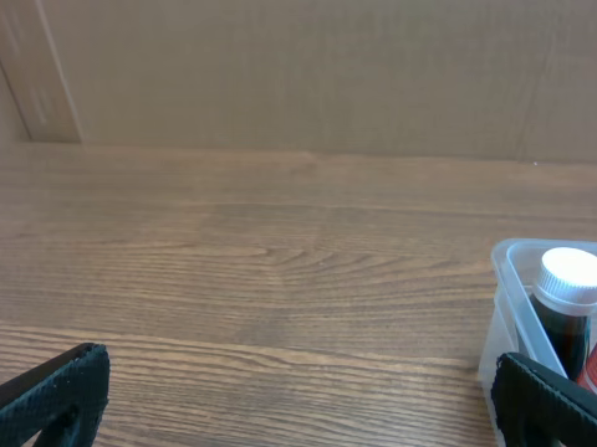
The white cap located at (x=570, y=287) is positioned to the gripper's right.
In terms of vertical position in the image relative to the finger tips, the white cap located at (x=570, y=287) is further up.
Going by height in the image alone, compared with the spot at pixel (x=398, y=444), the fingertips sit higher.
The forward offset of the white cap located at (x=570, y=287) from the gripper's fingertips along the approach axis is 3 in.
